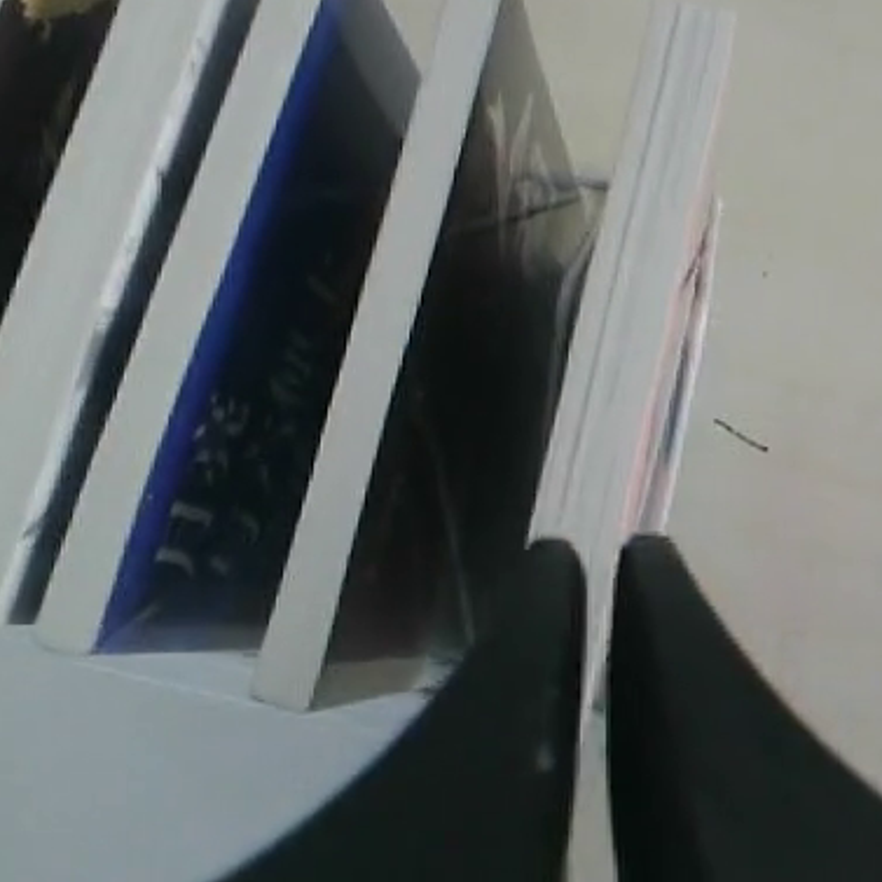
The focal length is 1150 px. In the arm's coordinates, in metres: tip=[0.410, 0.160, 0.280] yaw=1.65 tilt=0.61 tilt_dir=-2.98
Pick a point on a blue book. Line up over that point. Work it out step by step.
Blue book: pixel (251, 352)
Going straight down, the gripper lands at: (639, 607)
Offset right in the picture: about -0.076 m
Offset up in the picture: about 0.050 m
Picture right, in the arm's axes = (cos(yaw), sin(yaw)) = (cos(1.65), sin(1.65)) = (-0.079, 0.997)
Picture up, in the arm's axes = (-sin(yaw), cos(yaw)) = (-0.997, -0.079)
Move = offset right * picture right + offset up * picture up = -0.076 * (-0.079, 0.997) + 0.050 * (-0.997, -0.079) = (-0.044, -0.080) m
Goal = tip + move = (0.410, 0.160) + (-0.044, -0.080) = (0.366, 0.080) m
Distance to move = sqrt((-0.044)^2 + (-0.080)^2) = 0.091 m
Lined up already (within 0.02 m)? 0.091 >= 0.02, so no
